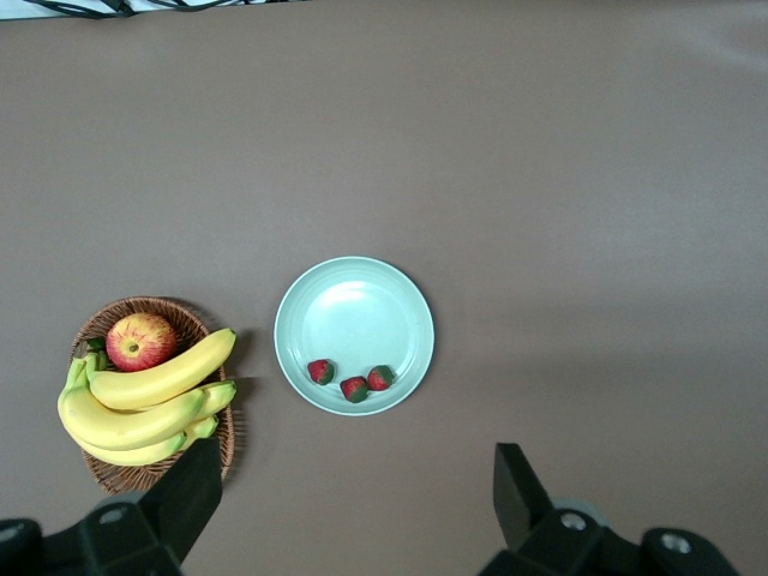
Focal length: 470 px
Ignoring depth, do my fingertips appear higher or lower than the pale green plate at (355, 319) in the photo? Lower
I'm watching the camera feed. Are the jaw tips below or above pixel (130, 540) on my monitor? Above
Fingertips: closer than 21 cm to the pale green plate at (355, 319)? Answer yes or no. No
